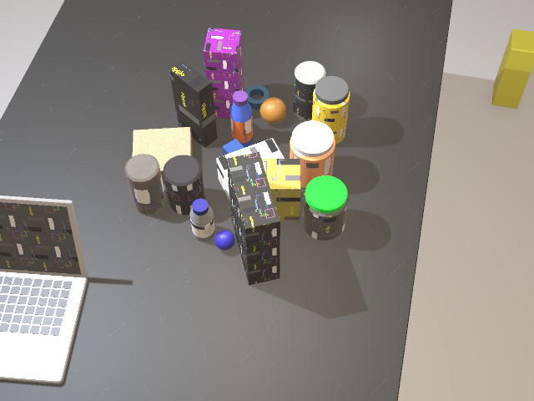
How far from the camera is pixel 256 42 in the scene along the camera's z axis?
184.1 centimetres

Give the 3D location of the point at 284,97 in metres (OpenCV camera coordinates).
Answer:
(0.040, -0.230, 1.744)

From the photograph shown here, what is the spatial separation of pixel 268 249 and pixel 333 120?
0.348 meters

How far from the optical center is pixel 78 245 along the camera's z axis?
142.2cm

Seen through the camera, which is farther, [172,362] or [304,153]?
[304,153]

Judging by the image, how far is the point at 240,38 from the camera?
5.174 feet

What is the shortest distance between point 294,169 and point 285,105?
28.0 centimetres

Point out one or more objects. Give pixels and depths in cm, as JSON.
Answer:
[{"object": "jar", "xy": [324, 208], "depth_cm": 144.6}]

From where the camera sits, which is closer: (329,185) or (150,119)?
(329,185)

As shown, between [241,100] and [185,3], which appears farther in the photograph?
[185,3]

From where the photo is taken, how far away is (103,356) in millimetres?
1405

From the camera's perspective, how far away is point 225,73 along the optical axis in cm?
159.0

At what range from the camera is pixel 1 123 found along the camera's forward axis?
1710 mm

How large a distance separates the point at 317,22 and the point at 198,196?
1.958 ft

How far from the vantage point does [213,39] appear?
1563 mm

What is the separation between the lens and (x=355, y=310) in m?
1.451

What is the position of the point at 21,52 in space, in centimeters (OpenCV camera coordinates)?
(-95.0, -57.3, 302.0)

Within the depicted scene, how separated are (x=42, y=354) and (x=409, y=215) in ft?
2.455
